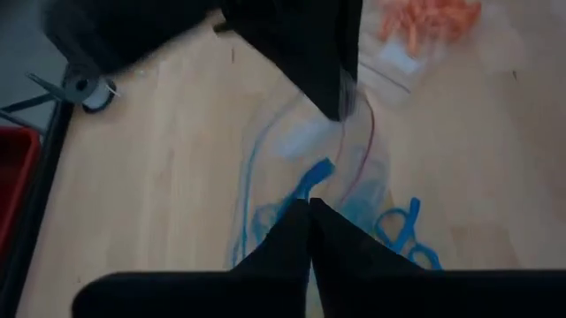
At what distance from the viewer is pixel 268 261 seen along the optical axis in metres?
0.062

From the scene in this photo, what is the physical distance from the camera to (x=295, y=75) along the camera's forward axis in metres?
0.144

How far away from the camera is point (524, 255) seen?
0.777 feet

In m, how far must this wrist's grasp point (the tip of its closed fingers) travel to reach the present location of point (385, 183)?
0.204

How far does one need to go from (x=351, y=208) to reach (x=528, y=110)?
7.84 inches

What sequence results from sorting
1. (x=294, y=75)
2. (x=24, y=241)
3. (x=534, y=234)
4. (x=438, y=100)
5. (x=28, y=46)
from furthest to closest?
(x=28, y=46), (x=24, y=241), (x=438, y=100), (x=534, y=234), (x=294, y=75)

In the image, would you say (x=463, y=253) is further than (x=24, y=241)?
No

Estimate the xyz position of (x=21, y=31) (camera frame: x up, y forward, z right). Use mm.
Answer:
(971, 2114, -1961)

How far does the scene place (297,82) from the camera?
147 mm

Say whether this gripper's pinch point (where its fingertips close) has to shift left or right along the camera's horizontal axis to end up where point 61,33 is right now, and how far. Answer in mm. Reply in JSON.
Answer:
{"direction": "left", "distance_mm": 59}

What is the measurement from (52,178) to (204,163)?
260 millimetres

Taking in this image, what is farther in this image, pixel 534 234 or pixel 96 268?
pixel 96 268

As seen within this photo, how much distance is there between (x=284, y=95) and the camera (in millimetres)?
370

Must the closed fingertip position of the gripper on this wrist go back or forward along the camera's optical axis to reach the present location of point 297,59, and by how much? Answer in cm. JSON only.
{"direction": "forward", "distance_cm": 2.4}

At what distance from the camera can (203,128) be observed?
38.8cm

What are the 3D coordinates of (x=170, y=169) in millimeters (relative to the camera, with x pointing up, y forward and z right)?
(-10, 377, -151)

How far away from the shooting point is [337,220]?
85mm

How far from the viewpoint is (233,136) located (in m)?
0.368

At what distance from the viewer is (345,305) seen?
0.065m

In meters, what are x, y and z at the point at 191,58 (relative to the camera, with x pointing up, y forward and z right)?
(0.162, 0.449, -0.147)

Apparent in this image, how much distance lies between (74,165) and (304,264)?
491 millimetres

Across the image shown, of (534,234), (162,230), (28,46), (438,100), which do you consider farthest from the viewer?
(28,46)

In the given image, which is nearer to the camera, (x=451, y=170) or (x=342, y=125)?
(x=451, y=170)

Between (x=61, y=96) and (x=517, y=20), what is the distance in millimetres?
649

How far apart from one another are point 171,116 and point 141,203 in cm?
13.0

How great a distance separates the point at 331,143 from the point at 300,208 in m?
0.237

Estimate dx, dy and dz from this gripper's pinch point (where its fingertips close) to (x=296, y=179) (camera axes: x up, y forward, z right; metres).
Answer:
(-0.001, 0.211, 0.003)
